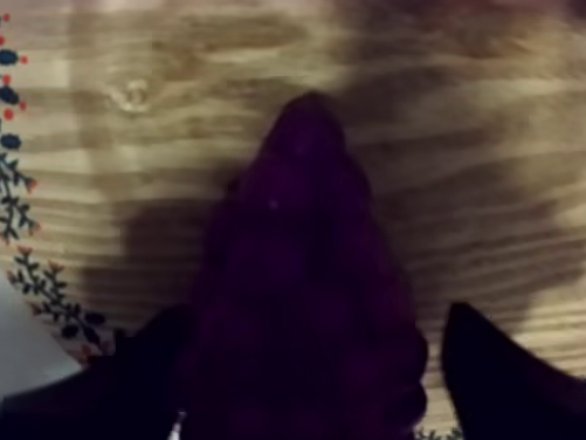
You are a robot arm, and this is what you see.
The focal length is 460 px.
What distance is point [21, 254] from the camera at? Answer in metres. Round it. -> 0.12 m
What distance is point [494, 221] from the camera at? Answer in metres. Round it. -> 0.12 m
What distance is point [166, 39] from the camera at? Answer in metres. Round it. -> 0.11 m
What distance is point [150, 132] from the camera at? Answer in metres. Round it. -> 0.11 m
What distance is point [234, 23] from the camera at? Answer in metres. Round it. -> 0.11 m
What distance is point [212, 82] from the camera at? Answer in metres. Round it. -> 0.11 m
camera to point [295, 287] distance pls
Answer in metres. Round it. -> 0.09 m
